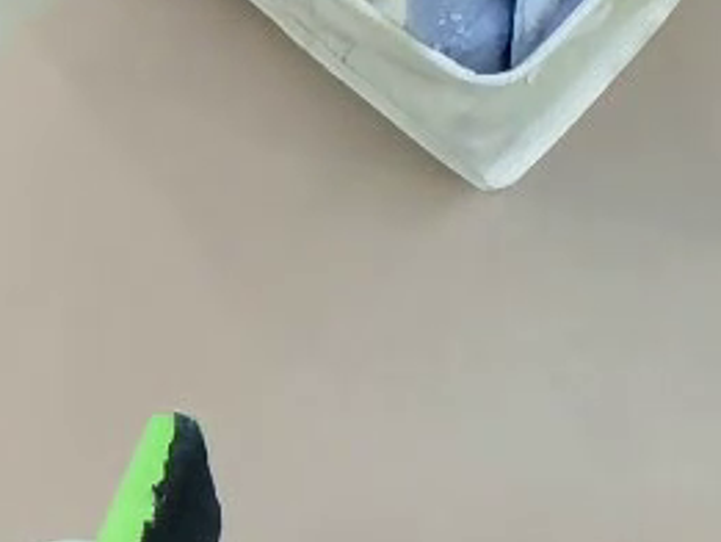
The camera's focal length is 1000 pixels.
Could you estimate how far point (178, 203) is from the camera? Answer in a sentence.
From the viewpoint of this photo, point (178, 203) is 62.5 centimetres away.
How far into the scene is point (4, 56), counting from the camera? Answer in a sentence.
From the look of it, point (4, 56) is 66.1 centimetres from the camera.
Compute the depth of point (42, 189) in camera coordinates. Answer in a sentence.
The depth at point (42, 189) is 63.5 centimetres.
